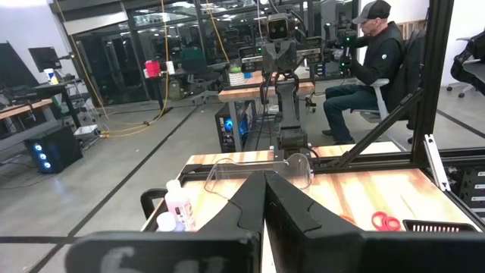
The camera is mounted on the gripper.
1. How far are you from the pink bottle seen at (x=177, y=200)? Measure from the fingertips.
Approx. 44 centimeters.
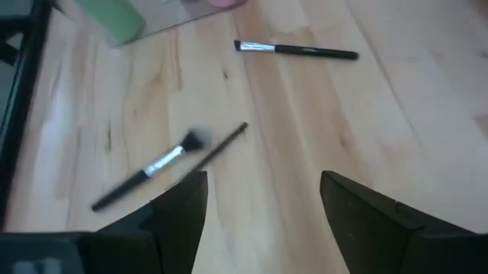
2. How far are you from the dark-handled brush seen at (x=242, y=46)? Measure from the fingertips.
Approx. 21 centimeters.
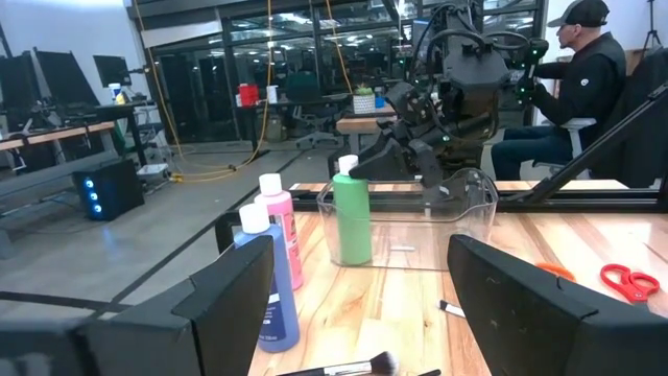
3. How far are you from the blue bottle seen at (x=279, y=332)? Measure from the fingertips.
Approx. 29 centimeters.
